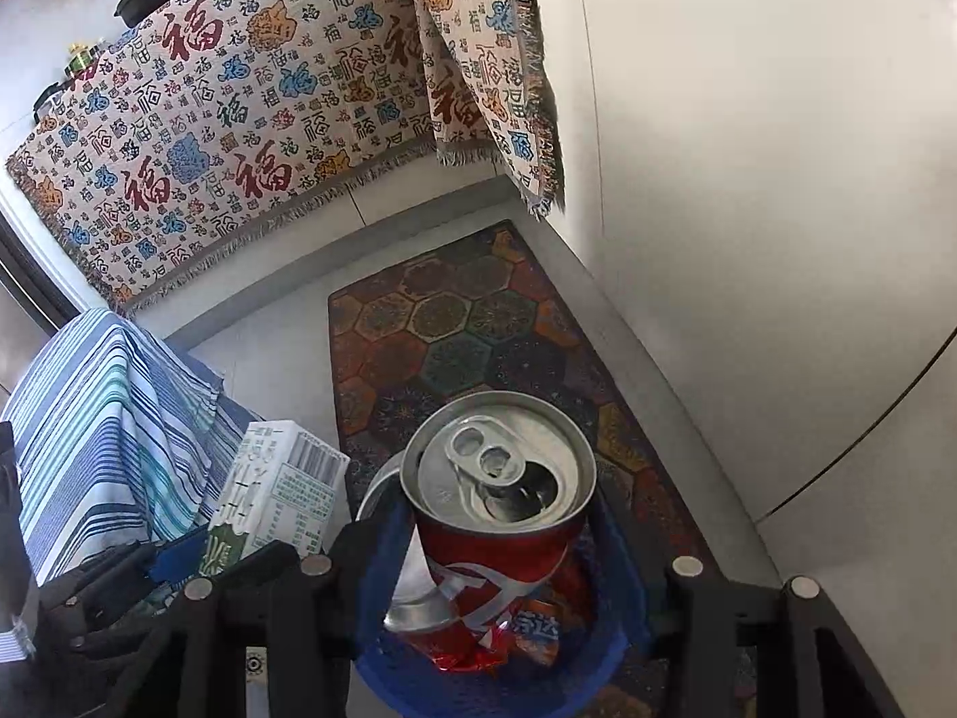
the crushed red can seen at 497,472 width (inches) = 2.0
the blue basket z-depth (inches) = 10.6
